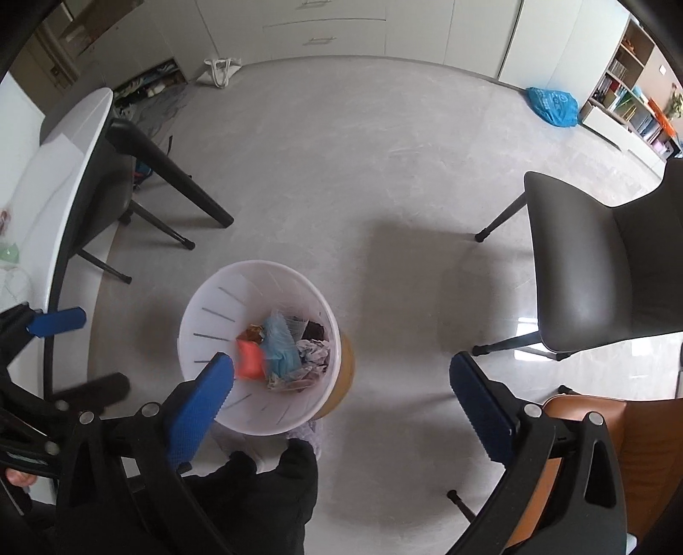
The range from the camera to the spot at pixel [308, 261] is 93.5 cm.
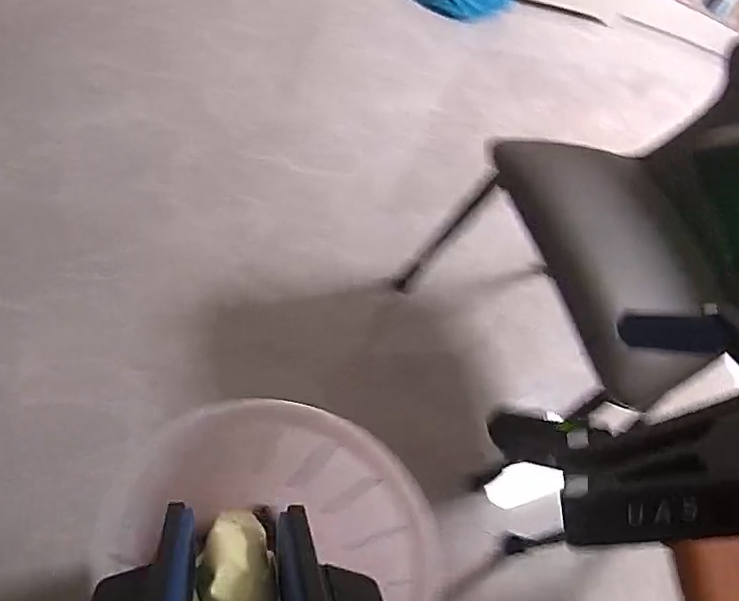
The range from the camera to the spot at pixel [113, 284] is 104.3 cm.
